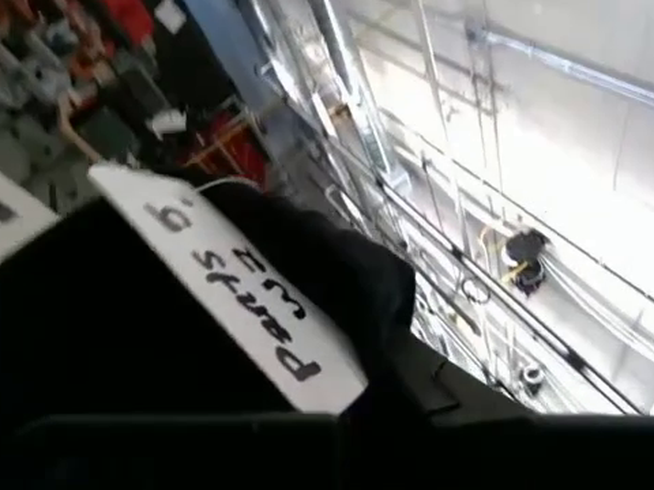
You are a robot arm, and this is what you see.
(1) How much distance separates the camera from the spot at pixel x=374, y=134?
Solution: 4.88 m
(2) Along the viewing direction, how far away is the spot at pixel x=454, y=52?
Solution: 3.35 m
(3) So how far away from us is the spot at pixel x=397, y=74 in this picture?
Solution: 4.17 m
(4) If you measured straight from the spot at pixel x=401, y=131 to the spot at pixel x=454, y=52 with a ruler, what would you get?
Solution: 1.49 m
